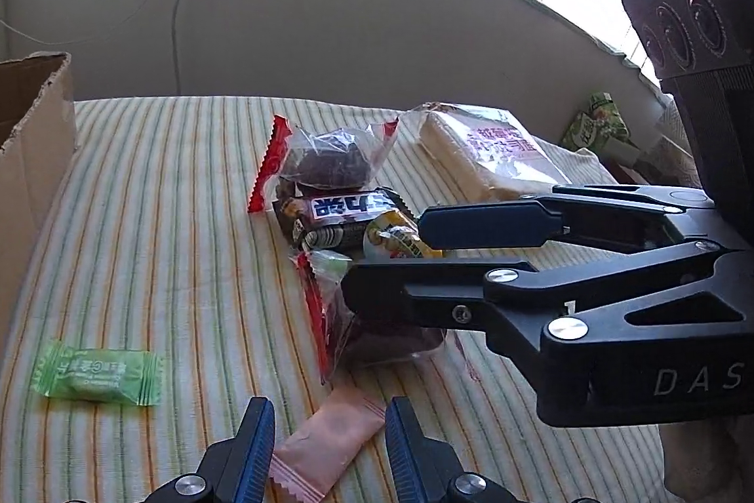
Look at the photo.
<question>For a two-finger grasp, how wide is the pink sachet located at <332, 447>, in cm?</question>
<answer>about 2 centimetres</answer>
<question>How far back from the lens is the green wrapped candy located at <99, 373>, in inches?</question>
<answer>about 5 inches</answer>
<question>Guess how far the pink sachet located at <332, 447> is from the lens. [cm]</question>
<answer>about 13 centimetres</answer>
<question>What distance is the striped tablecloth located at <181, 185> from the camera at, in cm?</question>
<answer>about 20 centimetres</answer>
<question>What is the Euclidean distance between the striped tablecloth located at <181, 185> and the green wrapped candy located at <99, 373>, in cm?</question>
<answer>about 12 centimetres</answer>
